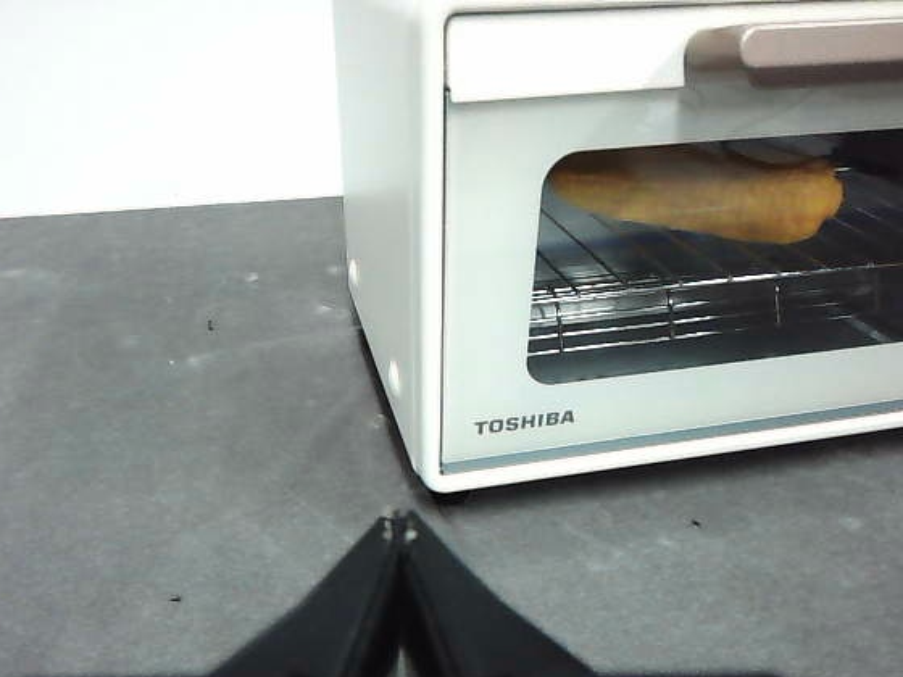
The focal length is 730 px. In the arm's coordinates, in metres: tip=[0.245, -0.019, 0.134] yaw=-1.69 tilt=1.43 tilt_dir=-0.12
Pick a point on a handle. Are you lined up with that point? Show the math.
Handle: pixel (800, 52)
Where the gripper would land if lowered straight down: below the image
Offset right in the image ≈ 0.111 m
Offset up in the image ≈ 0.125 m
Image right, in the arm's axes = (cos(yaw), sin(yaw)) = (cos(-1.69), sin(-1.69)) = (-0.119, -0.993)
Image up, in the arm's axes = (-sin(yaw), cos(yaw)) = (0.993, -0.119)
Move = offset right × image right + offset up × image up = 0.111 × (-0.119, -0.993) + 0.125 × (0.993, -0.119) = (0.111, -0.125) m
New position = tip + move = (0.245, -0.019) + (0.111, -0.125) = (0.356, -0.144) m
Distance to move = √(0.111² + (-0.125)²) = 0.167 m
Lined up (within 0.02 m)? 0.167 ≥ 0.02, so no
